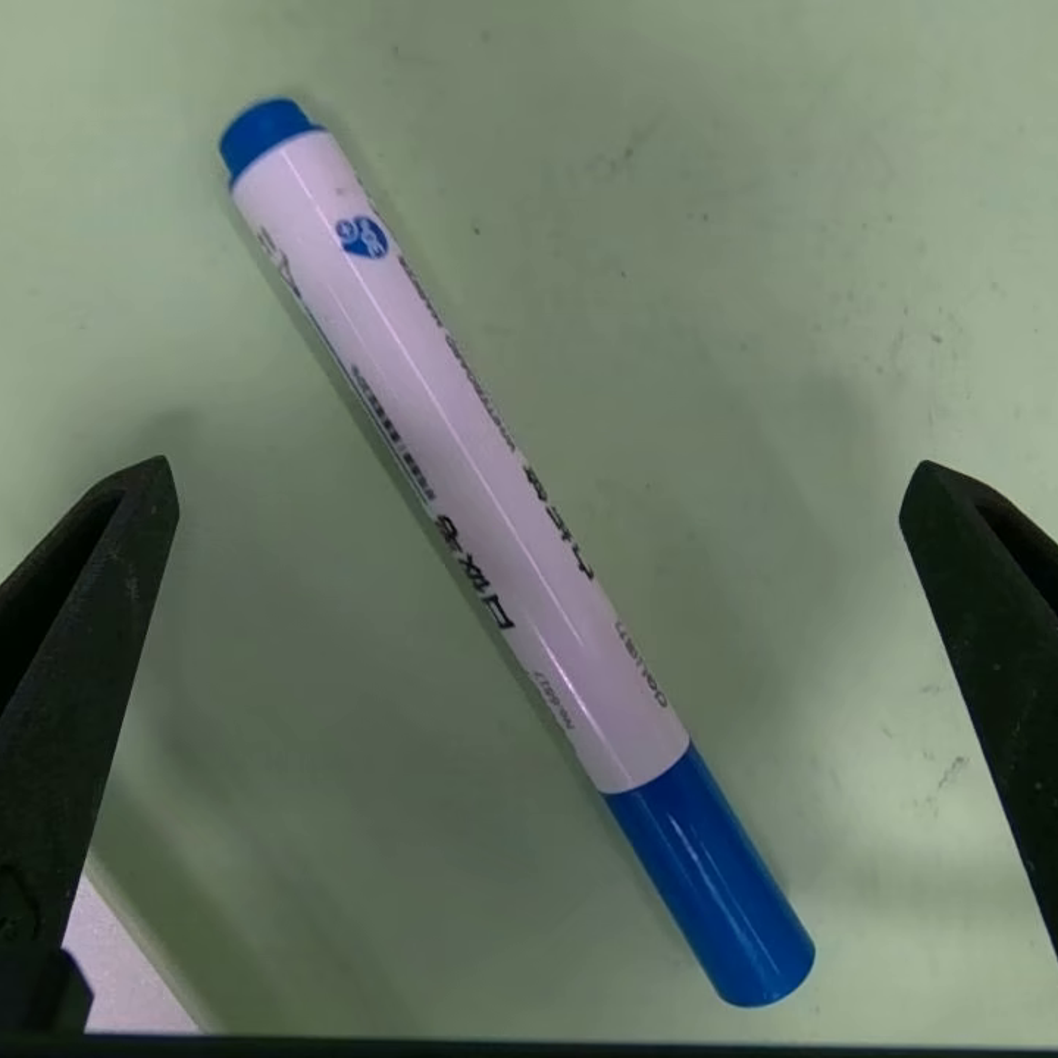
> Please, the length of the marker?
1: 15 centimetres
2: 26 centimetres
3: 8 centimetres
1
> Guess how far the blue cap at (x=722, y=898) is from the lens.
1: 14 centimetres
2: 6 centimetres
1
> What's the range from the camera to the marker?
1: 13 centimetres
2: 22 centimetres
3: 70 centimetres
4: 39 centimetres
1
